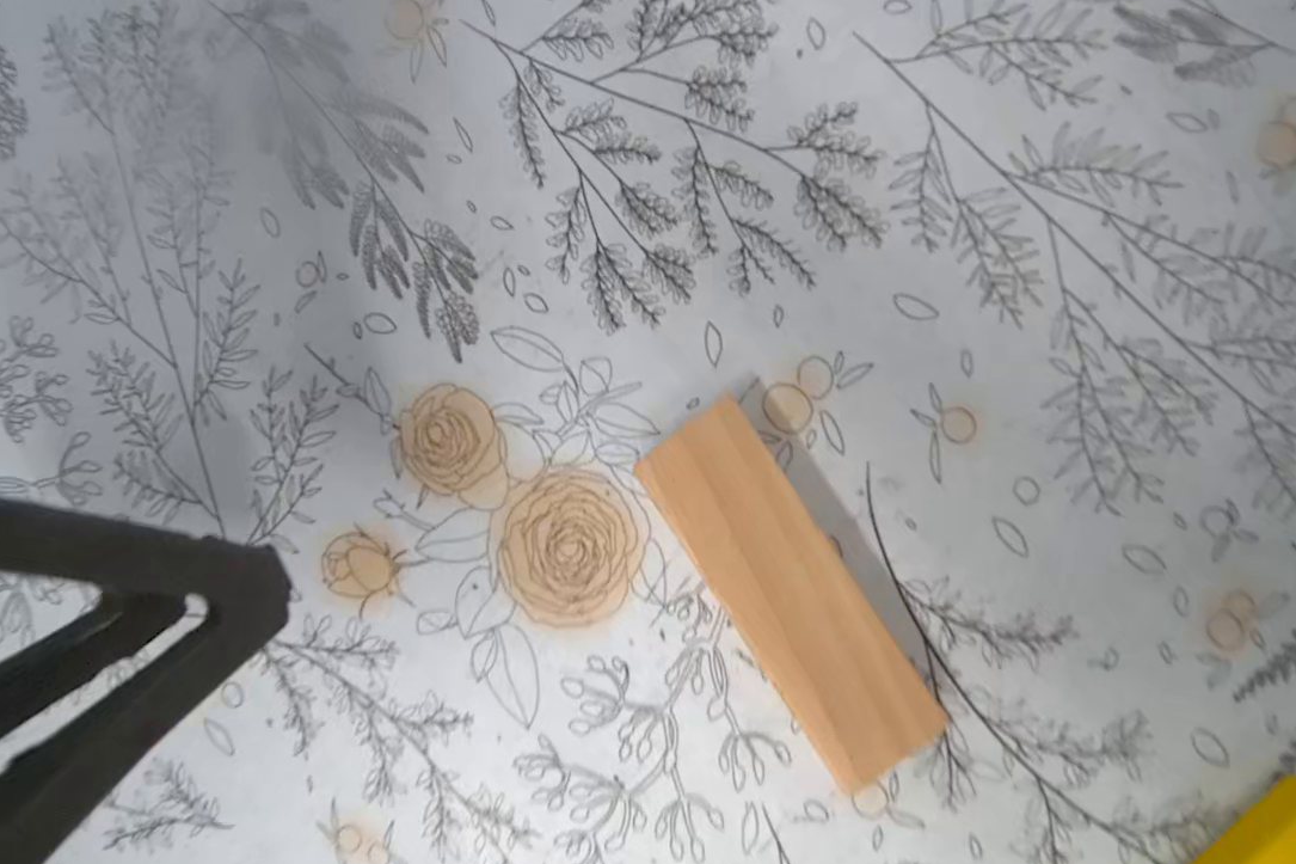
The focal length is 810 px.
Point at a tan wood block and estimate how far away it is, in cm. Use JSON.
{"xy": [820, 642], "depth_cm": 18.9}
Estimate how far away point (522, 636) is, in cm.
20.7
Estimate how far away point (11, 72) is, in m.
0.217
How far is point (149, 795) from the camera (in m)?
0.215
